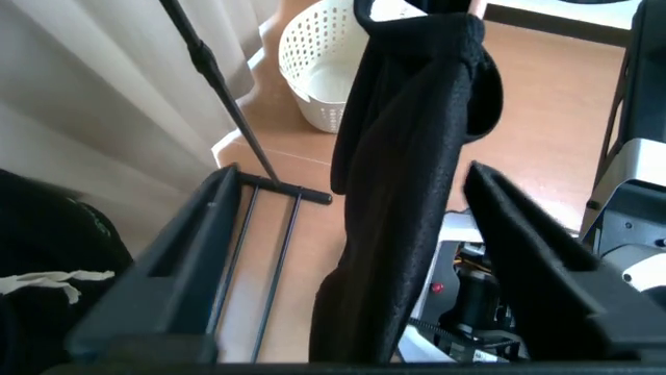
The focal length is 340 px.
[request] Give me the depth of point (221, 303).
[A] 0.65 meters
[B] 1.17 meters
[C] 3.76 meters
[D] 2.10 meters
[reply] [B]
[request] Is point (519, 169) less than 2 meters out from the lens?
[A] No
[B] Yes
[reply] [B]
[request] Depth reading at point (526, 105)?
[A] 0.63 meters
[B] 1.33 meters
[reply] [B]
[request] Out of point (509, 160) and point (137, 83), which is closer in?
[A] point (137, 83)
[B] point (509, 160)
[reply] [A]
